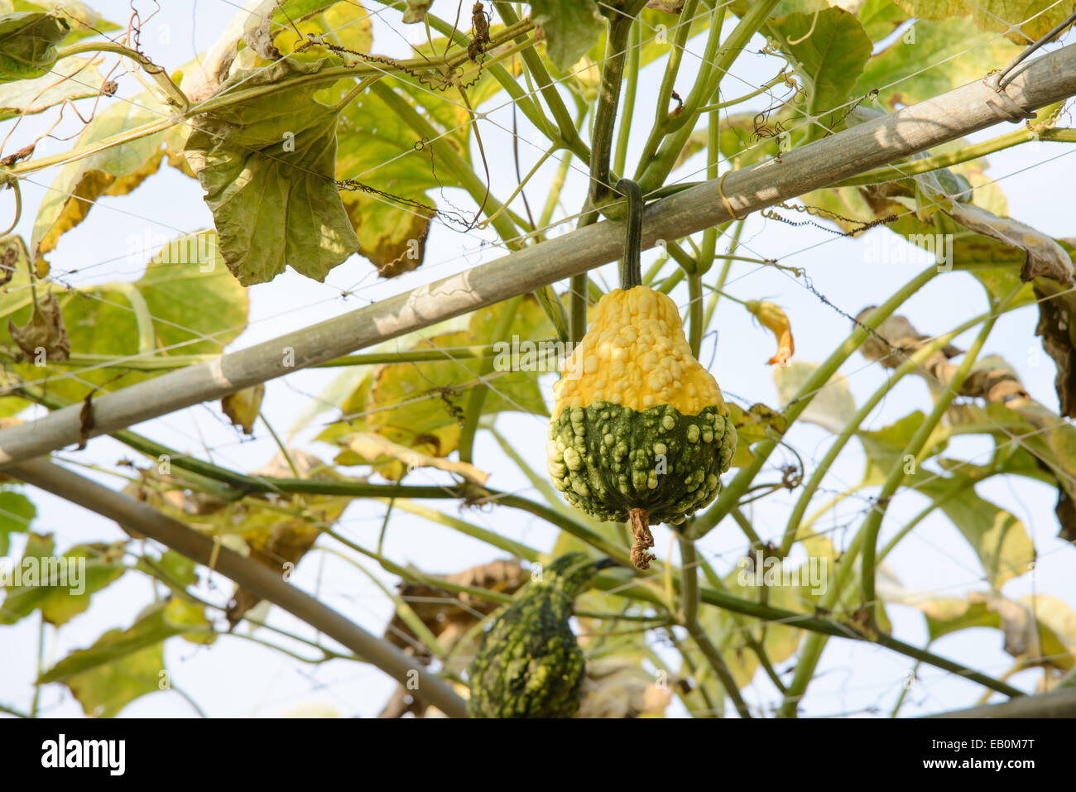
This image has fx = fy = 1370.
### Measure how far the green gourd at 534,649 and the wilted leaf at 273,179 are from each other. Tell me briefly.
My estimate is 0.314 meters.

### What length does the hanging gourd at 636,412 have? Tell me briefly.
I'd put the hanging gourd at 636,412 at 0.156 meters.

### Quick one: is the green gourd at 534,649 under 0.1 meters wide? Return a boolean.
True

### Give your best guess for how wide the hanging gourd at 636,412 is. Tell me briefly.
The hanging gourd at 636,412: about 0.070 meters.

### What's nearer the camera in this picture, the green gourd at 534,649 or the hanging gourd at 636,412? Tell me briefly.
I'd say the hanging gourd.

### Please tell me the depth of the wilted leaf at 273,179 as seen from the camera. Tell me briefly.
The depth is 0.636 meters.

